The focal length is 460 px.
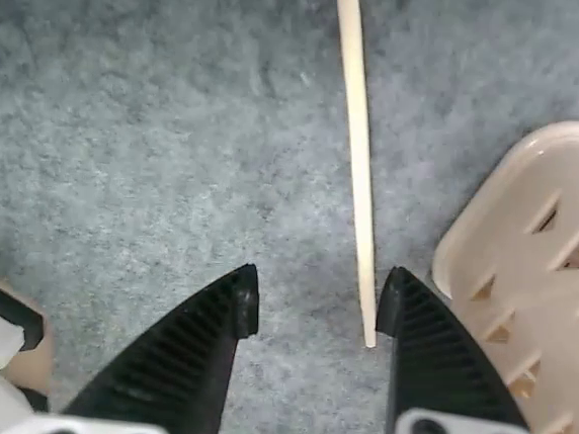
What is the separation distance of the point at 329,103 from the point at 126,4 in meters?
0.070

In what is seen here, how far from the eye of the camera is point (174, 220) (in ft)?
0.579

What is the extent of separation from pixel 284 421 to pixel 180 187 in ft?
0.438

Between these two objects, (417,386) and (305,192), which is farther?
(305,192)

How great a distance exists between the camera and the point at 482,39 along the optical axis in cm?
14.5

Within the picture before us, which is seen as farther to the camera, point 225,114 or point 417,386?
point 225,114

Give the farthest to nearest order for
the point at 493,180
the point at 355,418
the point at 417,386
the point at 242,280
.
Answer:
the point at 355,418 → the point at 493,180 → the point at 242,280 → the point at 417,386

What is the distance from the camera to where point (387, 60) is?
14.7 centimetres

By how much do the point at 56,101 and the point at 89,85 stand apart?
1.4 cm

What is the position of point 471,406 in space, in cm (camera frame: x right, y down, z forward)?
(3.2, 3.4, 8.3)

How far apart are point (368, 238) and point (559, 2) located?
9.8 cm

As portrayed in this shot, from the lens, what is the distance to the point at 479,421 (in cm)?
7.8

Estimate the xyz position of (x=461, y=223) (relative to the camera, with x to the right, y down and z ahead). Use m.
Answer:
(0.065, 0.002, 0.175)

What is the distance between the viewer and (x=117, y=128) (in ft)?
0.520

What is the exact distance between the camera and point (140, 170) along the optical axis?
0.546ft

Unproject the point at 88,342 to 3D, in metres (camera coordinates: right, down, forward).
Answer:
(-0.090, 0.056, 0.208)

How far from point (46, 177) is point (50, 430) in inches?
4.69

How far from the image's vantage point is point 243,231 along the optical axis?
0.585 feet

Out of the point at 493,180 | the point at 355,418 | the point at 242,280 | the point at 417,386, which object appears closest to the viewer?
the point at 417,386

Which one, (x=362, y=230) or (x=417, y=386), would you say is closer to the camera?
(x=417, y=386)

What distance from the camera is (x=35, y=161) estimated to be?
16.5cm

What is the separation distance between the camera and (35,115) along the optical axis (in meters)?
0.157

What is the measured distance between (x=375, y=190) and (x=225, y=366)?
0.089 metres
